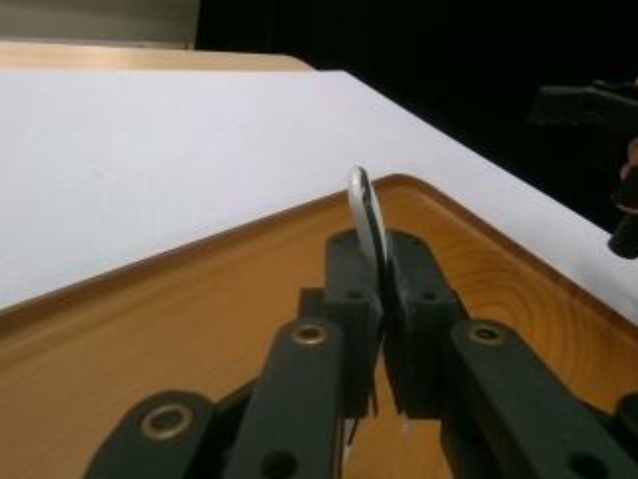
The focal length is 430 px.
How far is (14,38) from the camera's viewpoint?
126.7 centimetres

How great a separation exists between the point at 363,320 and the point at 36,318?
0.17 meters

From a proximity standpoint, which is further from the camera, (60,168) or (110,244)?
(60,168)

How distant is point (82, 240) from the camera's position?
22.6 centimetres

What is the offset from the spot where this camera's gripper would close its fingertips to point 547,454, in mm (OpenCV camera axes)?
(8, 12, -75)

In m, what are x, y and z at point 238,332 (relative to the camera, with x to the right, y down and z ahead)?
(-0.039, 0.045, 0.210)

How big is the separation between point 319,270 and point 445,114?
1053mm

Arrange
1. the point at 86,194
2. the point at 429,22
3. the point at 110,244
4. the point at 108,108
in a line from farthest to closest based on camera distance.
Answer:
the point at 429,22, the point at 108,108, the point at 86,194, the point at 110,244

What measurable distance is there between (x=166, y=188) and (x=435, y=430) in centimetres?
21.3

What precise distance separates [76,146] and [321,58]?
1236mm

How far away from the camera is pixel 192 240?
0.834 feet

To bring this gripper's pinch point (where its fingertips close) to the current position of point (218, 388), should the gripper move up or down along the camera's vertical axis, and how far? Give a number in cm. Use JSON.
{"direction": "down", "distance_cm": 5.5}

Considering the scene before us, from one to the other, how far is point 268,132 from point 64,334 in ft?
0.88

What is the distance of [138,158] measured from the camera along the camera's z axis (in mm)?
299

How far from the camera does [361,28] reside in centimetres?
127.6

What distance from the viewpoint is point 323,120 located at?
473mm

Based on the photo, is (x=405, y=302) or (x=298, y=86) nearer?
(x=405, y=302)

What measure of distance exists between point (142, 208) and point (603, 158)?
0.32 metres

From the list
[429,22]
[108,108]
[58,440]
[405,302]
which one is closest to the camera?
[405,302]

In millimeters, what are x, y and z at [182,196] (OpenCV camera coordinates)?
(-88, -28, 283)

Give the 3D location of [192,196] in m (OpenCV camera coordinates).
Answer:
(-0.083, -0.028, 0.287)

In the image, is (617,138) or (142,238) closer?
(142,238)

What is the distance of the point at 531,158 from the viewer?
3.551 feet

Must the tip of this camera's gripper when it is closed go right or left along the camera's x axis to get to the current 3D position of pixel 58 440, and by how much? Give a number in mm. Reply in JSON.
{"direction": "left", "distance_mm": 101}

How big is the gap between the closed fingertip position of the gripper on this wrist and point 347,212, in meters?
0.22

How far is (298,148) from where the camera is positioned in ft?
1.30

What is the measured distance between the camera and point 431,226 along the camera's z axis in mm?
361
